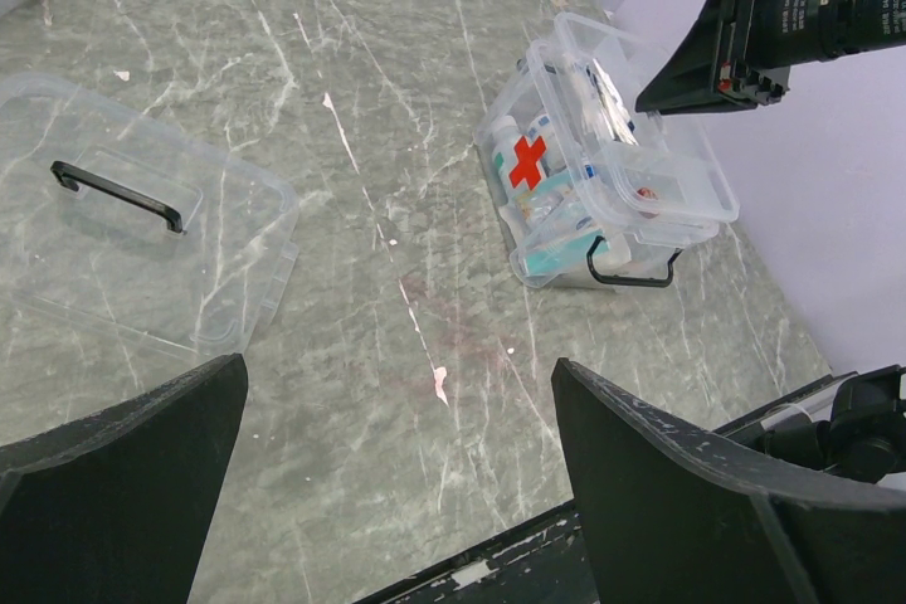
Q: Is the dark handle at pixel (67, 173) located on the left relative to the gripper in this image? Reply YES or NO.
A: YES.
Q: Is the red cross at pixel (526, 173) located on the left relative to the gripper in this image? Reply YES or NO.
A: NO.
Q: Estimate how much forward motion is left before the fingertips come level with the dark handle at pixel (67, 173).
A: 188 mm.
